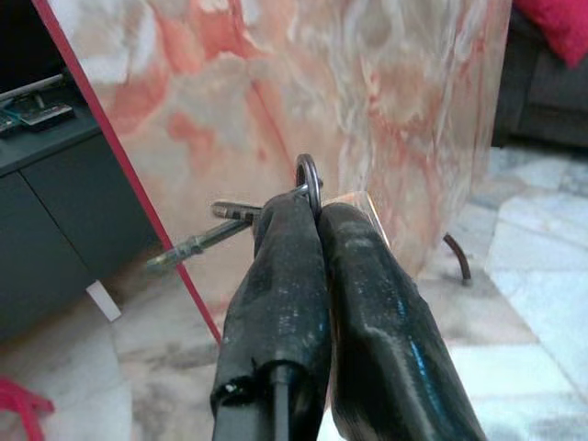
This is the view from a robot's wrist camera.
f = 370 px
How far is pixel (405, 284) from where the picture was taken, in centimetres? 6.2 cm.
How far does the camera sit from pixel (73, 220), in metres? 0.815 m.
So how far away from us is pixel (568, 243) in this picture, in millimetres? 1066 mm.
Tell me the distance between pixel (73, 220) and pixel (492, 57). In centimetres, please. 95.4 cm.
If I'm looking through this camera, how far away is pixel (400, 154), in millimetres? 523 mm.
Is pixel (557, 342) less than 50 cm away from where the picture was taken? No.
